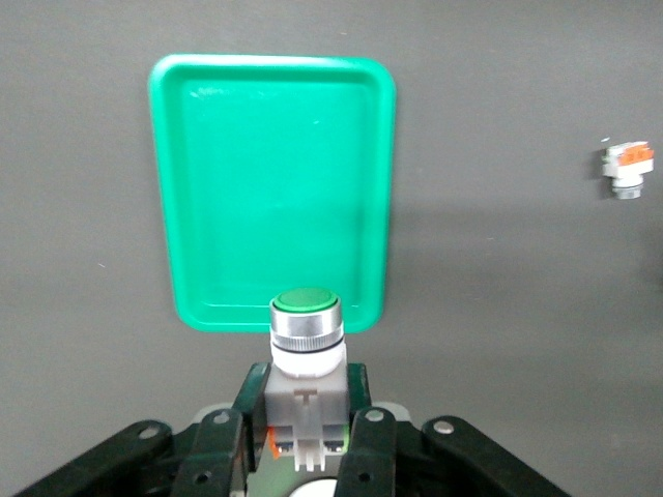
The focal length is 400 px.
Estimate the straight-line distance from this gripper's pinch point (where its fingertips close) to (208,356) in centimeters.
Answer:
44.8

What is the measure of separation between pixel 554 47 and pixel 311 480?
703mm

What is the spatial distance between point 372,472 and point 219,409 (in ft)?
0.191

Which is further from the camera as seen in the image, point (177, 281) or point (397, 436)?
point (177, 281)

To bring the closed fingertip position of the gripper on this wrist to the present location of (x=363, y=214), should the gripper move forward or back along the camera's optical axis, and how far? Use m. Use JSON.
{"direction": "forward", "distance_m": 0.338}

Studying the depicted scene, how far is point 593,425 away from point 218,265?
623 mm

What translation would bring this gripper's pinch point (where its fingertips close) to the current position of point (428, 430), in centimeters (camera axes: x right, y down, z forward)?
(3.6, -1.3, -5.4)

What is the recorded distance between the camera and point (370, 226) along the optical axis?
48.7 cm

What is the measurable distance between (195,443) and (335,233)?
414mm

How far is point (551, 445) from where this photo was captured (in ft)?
2.095

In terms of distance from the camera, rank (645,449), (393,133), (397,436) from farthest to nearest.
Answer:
(645,449) → (393,133) → (397,436)

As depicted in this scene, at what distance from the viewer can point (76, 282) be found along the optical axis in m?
0.527

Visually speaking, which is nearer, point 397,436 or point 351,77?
point 397,436

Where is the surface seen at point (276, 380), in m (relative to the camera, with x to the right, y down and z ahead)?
(-0.021, 0.046, 0.146)

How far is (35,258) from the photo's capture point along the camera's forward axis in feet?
1.689

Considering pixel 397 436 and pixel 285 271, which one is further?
pixel 285 271

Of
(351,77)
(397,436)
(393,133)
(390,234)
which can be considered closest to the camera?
(397,436)

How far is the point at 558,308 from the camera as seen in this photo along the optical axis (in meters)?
0.556

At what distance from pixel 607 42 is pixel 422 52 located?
208mm

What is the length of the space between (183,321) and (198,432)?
472mm

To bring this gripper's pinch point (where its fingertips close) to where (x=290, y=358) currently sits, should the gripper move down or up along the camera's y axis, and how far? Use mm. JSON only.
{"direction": "up", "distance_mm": 24}

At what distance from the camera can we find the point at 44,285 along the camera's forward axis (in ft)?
1.732

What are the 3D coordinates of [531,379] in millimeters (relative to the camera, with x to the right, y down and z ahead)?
(294, 189, 595)

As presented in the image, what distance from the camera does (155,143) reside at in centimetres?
44.3

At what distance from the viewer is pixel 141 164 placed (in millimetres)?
478

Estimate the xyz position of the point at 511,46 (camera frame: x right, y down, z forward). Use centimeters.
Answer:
(19.7, -23.1, 44.5)

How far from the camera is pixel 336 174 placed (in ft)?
1.594
